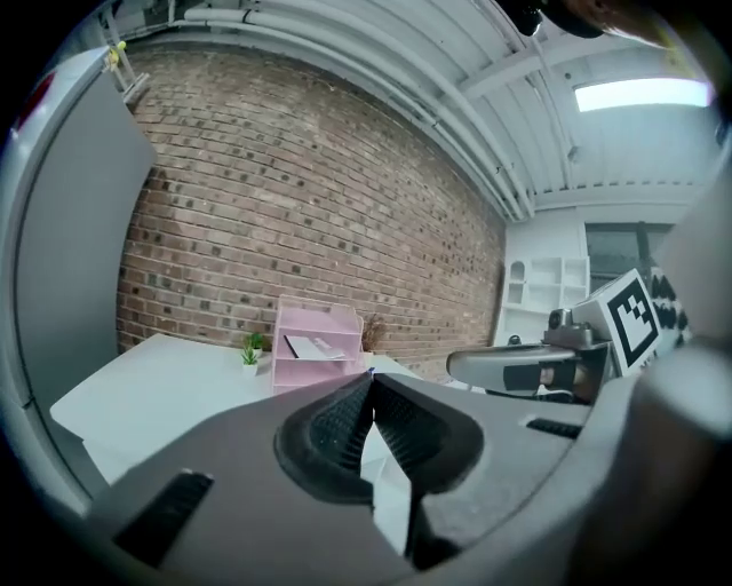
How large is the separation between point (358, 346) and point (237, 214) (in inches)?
28.35

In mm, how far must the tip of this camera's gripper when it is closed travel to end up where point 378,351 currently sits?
977

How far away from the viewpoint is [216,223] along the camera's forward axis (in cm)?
55.3

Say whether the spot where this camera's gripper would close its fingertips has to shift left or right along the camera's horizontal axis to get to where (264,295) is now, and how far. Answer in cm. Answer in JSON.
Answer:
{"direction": "left", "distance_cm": 45.6}

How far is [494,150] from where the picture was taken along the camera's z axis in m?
1.038

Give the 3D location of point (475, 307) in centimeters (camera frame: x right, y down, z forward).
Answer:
(113.9, 17.9, 165.7)

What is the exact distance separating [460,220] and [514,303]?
1.244 m

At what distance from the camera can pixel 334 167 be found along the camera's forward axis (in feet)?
2.584

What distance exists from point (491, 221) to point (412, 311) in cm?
170.2

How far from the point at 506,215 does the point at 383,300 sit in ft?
8.080

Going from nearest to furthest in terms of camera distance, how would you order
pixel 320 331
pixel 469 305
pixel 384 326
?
pixel 320 331 < pixel 384 326 < pixel 469 305

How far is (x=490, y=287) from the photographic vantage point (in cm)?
184.7

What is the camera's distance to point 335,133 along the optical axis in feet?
2.495

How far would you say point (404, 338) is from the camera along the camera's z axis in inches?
44.74

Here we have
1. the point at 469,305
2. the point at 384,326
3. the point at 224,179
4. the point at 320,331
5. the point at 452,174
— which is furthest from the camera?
the point at 469,305

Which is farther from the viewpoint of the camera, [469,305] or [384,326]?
[469,305]

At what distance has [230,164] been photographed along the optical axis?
537mm

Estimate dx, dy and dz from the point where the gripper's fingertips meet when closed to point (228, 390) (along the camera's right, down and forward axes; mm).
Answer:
(-405, 233, 261)

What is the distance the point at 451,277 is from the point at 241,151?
1598 mm

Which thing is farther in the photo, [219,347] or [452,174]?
[452,174]

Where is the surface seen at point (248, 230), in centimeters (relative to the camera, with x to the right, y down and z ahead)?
(-50.4, -25.4, 62.7)

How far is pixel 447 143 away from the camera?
119.4 cm

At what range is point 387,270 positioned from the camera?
1012 millimetres

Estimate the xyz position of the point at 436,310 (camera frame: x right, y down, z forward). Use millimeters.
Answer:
(537, 159, 1294)

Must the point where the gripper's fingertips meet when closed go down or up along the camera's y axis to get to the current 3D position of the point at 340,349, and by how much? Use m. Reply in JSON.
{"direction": "down", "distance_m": 0.130}

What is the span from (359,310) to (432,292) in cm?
62.5

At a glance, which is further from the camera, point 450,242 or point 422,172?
point 450,242
